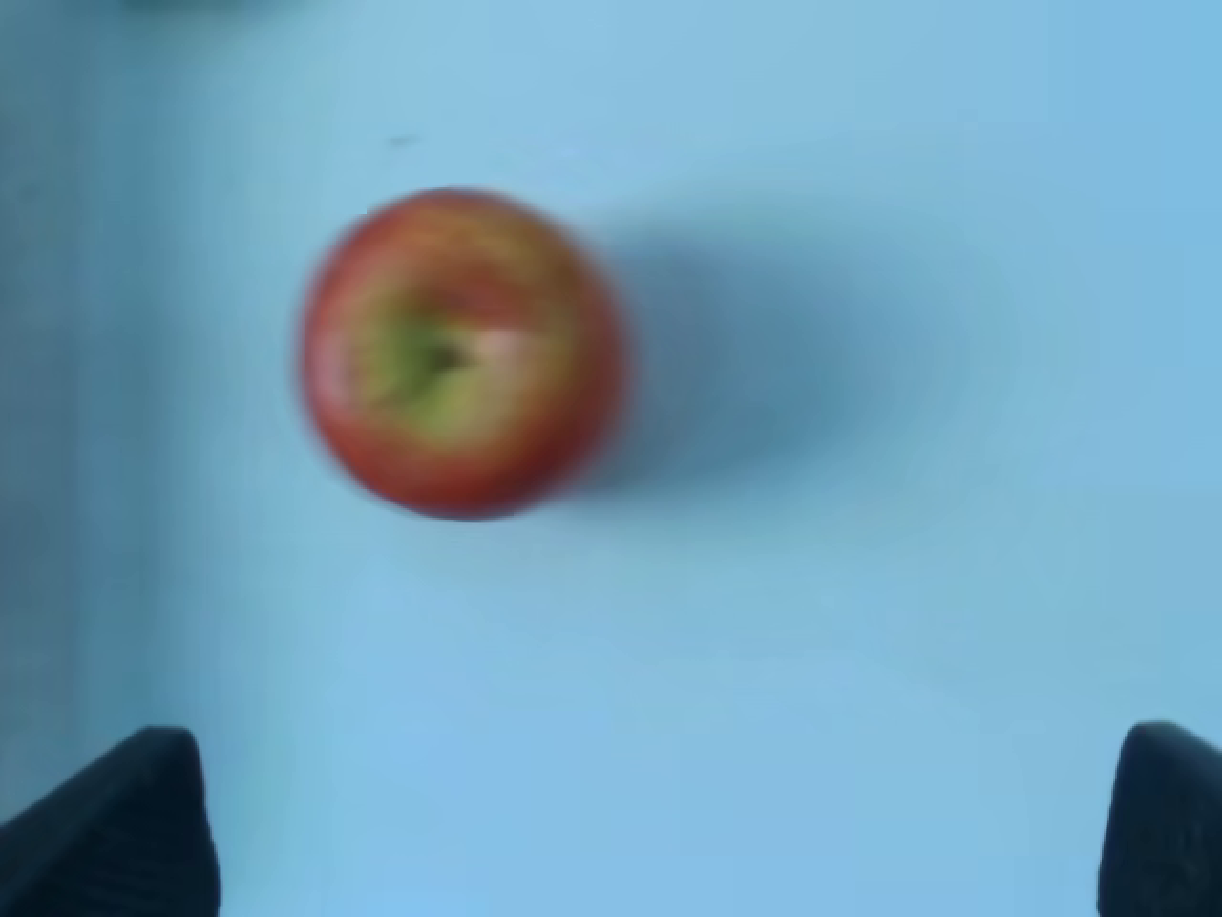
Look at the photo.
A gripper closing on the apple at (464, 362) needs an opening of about 7.8 centimeters.
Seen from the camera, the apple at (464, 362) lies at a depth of 27.1 centimeters.
